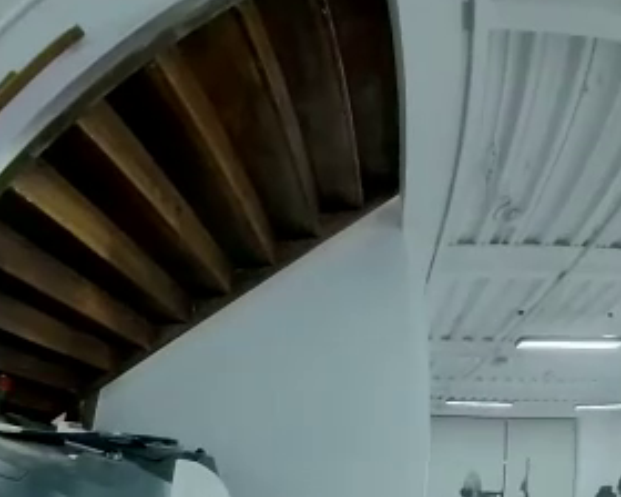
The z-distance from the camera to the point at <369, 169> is 1.981 m.
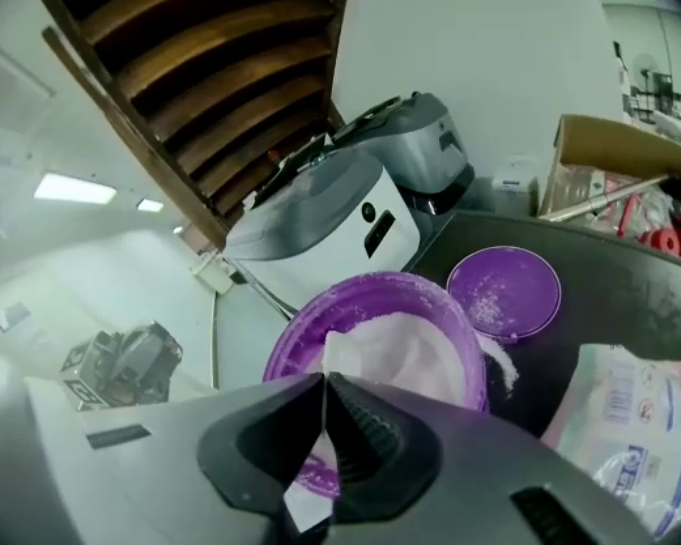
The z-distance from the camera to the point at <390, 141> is 0.713 m.
